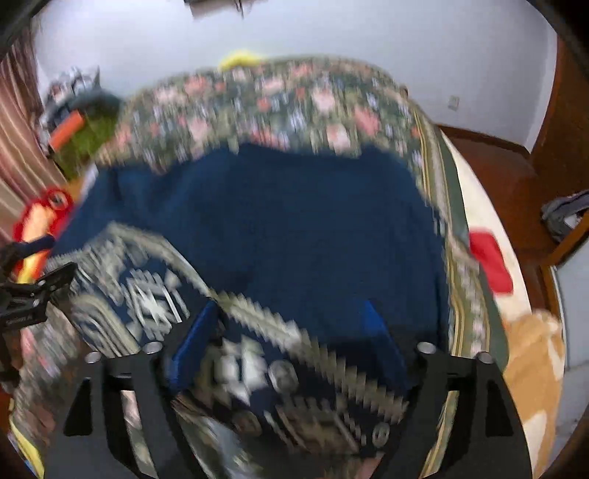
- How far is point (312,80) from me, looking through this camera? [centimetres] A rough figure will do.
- roughly 32 cm
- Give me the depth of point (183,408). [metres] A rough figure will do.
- roughly 0.08 m
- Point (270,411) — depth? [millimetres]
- roughly 88 mm
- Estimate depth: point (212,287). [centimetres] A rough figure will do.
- roughly 12 cm
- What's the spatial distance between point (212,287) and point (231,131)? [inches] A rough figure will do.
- roughly 12 in
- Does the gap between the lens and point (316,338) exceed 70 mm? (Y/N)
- Y
